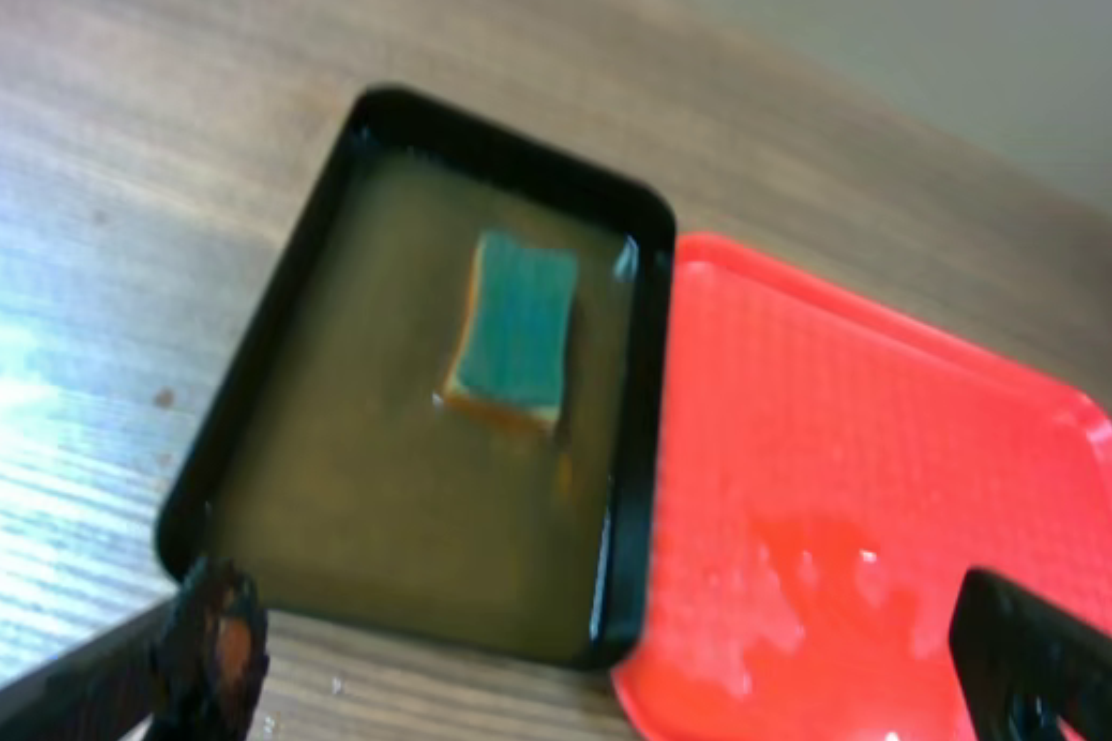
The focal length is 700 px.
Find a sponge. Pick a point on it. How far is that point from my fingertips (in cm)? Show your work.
Where the fingertips would meet: pixel (601, 607), depth ≈ 9.5 cm
Sponge: pixel (504, 382), depth ≈ 32.5 cm
Ahead = object depth − fingertip depth = 32.5 − 9.5 = 23.0 cm
Right of the fingertips ≈ -4.8 cm
Down from the fingertips ≈ -2.4 cm
Distance = √(ahead² + right² + down²) = √(23.0² + (-4.8)² + (-2.4)²) = 23.6 cm
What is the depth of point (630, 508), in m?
0.34
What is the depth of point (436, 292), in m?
0.36
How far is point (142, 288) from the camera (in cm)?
30.7
